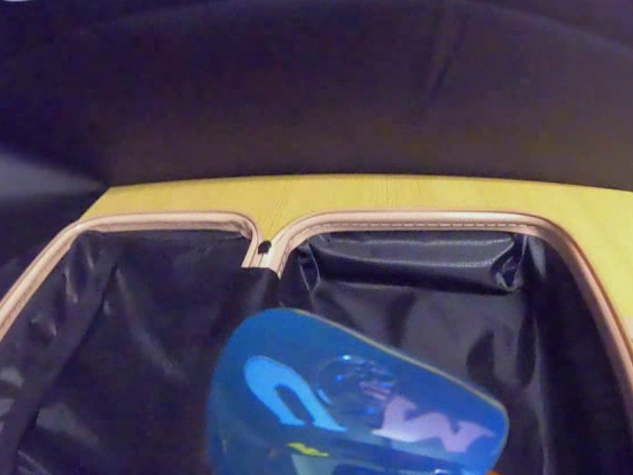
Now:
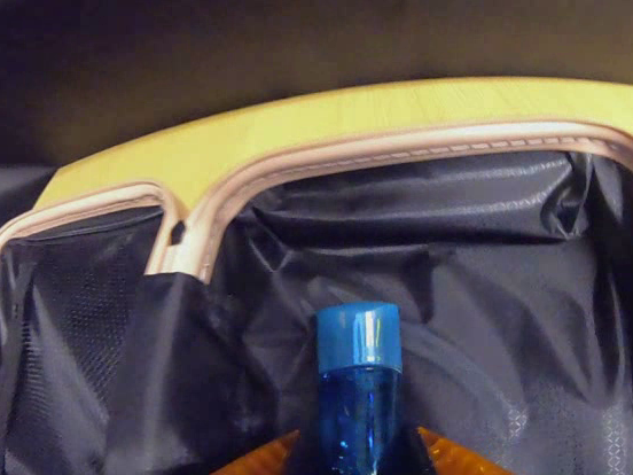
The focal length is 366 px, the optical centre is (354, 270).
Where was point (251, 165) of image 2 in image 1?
[313, 216]
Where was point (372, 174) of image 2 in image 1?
[387, 235]
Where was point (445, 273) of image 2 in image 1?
[423, 308]
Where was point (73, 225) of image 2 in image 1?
[155, 232]
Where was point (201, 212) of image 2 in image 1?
[279, 239]
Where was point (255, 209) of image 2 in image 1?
[310, 244]
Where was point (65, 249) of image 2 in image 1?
[149, 248]
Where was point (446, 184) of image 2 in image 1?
[433, 246]
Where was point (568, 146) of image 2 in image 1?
[514, 229]
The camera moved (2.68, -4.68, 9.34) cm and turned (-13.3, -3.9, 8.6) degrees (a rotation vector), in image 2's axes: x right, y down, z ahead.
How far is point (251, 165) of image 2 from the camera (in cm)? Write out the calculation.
Match in image 1: (313, 216)
Lens distortion: too large to triangulate
Depth: about 16.7 cm
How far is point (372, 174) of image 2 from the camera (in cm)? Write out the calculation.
Match in image 1: (387, 235)
Lens distortion: too large to triangulate
Depth: about 17.1 cm
